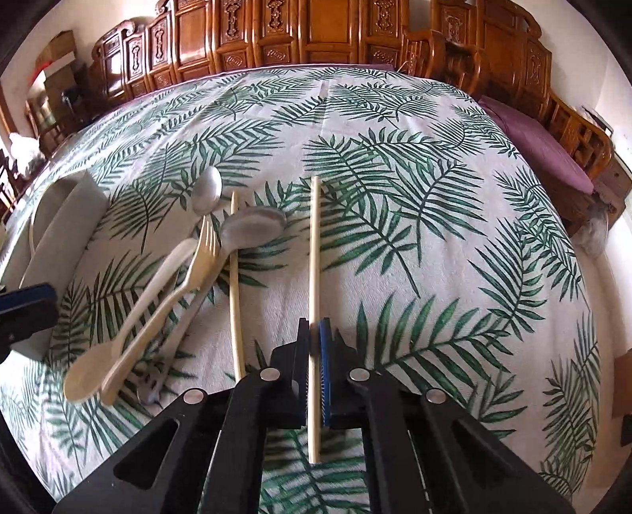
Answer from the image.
Question: What's the range from the camera to the spot at (465, 221)?
A: 31.7 cm
B: 17.2 cm
Answer: B

Question: depth from camera for the spot at (155, 210)
A: 11.6 cm
B: 7.1 cm
C: 30.9 cm
D: 18.9 cm
Answer: D

Question: Ranking the spot at (416, 125) and the spot at (303, 229) by distance from the camera, which comes out farther?
A: the spot at (303, 229)
B: the spot at (416, 125)
Answer: B

Question: how far is the spot at (416, 125) from the spot at (155, 210) in real life
A: 6.5 cm
B: 14.2 cm
C: 3.0 cm
D: 31.0 cm
Answer: D

Question: distance from camera to the spot at (445, 365)?
A: 19.5 cm
B: 11.4 cm
Answer: B

Question: So how far away from us is the spot at (370, 199) in this picture?
A: 3.9 cm
B: 18.3 cm
C: 39.6 cm
D: 8.5 cm
Answer: B

Question: distance from camera to the spot at (415, 432)?
A: 30.8 cm
B: 10.4 cm
C: 17.9 cm
D: 6.0 cm
Answer: D

Question: Give the 3D distance separating the spot at (445, 365) and the spot at (303, 229).
A: 12.6 cm
B: 2.8 cm
C: 5.9 cm
D: 26.9 cm
Answer: A

